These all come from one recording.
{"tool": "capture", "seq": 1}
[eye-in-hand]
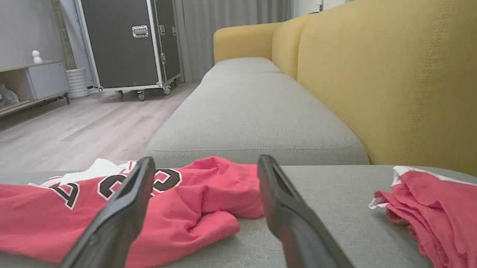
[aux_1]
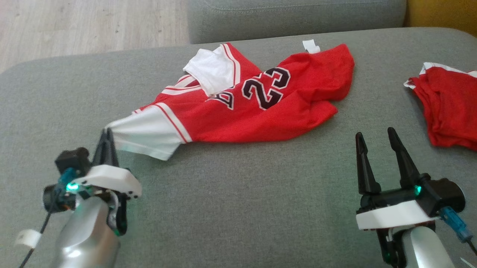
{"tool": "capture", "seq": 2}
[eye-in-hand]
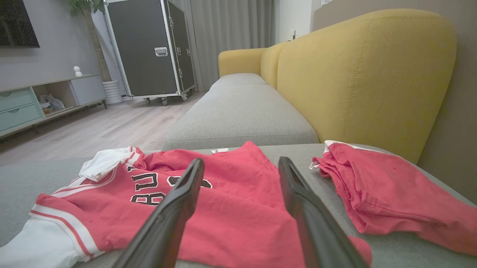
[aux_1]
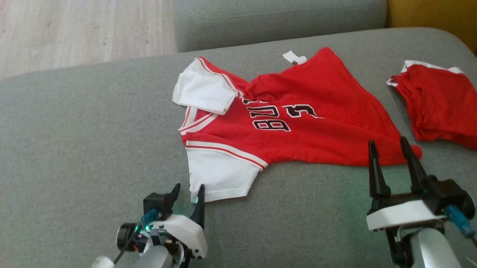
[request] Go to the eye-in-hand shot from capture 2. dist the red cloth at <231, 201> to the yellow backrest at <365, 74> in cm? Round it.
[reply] Around 50 centimetres.
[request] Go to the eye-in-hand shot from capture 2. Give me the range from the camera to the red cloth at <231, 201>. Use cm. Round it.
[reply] Around 22 centimetres.
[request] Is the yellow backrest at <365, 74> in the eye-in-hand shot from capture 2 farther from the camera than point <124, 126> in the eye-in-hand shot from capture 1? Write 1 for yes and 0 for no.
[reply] 0
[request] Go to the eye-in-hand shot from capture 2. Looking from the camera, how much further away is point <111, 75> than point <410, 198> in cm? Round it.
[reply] Around 293 centimetres.
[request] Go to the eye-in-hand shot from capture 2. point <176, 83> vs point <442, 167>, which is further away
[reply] Point <176, 83>.
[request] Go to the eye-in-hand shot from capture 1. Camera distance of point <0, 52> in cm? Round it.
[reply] Around 213 centimetres.
